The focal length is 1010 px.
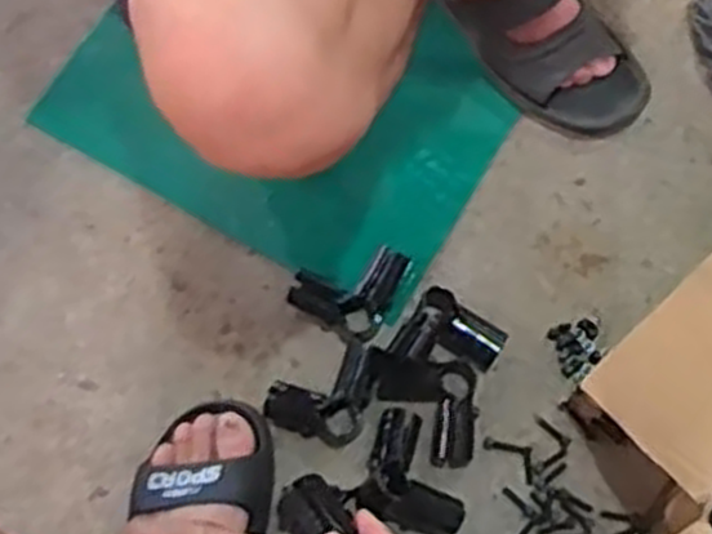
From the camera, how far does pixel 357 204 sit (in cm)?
92.4

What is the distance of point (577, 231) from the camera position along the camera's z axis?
89.6 centimetres

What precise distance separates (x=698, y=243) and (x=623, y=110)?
0.456 feet

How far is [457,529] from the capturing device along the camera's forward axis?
2.754 ft

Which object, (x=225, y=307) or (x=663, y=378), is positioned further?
(x=225, y=307)

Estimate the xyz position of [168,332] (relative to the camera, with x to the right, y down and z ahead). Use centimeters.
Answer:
(-15.9, 5.4, 91.3)

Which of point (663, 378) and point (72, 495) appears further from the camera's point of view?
point (72, 495)

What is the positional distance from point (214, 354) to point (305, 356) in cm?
8.0

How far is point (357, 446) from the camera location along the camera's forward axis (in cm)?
85.6

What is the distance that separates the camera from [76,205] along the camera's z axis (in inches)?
37.42

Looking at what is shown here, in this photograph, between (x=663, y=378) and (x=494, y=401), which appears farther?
(x=494, y=401)

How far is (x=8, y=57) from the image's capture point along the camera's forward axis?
991 millimetres

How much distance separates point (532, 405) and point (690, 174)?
10.08 inches

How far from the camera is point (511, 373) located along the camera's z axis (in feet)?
2.867

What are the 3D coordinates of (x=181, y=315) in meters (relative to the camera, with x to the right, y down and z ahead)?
(-0.150, 0.040, 0.917)

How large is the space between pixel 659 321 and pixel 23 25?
0.655 meters

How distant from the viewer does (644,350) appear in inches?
31.09

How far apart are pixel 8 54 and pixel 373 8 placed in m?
0.494

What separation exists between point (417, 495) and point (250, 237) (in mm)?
275

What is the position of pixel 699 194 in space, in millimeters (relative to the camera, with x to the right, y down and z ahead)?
(313, -65, 892)

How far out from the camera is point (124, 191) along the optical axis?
959mm
